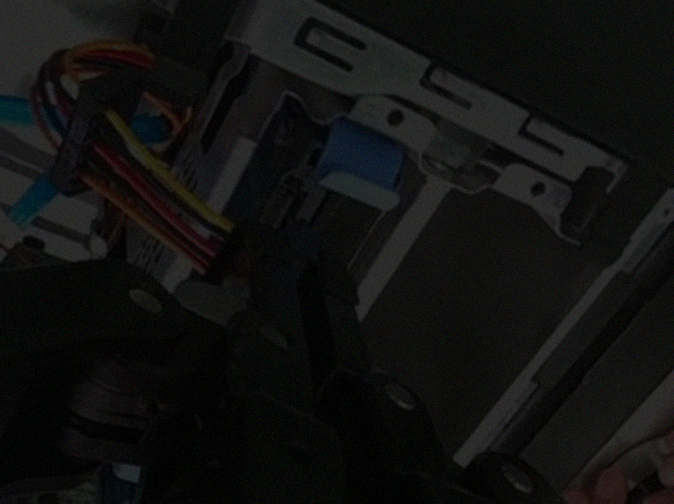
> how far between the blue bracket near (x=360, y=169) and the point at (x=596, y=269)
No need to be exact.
Around 0.06 meters.
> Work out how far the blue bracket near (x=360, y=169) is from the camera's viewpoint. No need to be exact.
Around 0.17 meters.
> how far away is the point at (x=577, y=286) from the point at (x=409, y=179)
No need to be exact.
Around 0.04 meters.
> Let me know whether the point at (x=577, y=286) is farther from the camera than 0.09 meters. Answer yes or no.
Yes.
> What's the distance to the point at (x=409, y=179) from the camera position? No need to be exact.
Around 0.18 meters.
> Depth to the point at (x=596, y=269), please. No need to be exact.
Around 0.19 meters.
